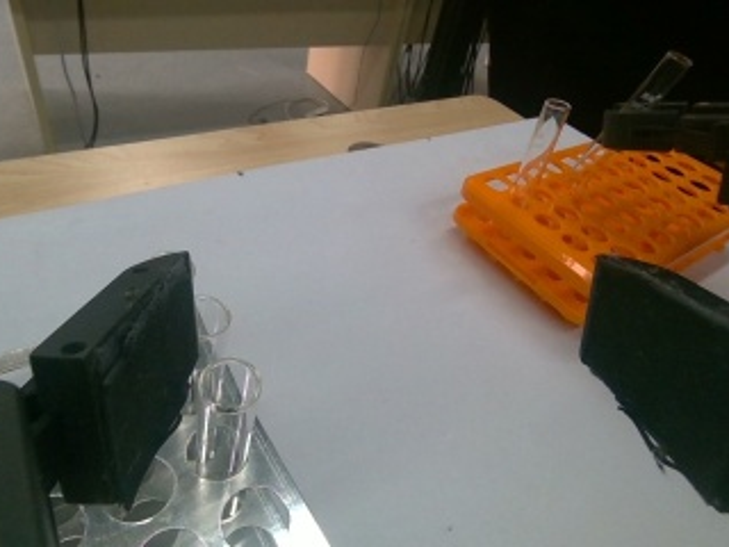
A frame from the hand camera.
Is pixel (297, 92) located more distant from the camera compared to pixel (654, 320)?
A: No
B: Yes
B
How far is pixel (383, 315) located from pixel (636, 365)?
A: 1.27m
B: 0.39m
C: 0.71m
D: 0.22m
D
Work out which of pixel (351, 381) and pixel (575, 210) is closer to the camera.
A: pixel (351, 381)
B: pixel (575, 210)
A
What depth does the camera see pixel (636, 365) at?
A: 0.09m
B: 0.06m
A
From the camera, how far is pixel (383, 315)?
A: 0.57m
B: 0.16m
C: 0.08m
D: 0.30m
D
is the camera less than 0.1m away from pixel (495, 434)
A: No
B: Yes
A
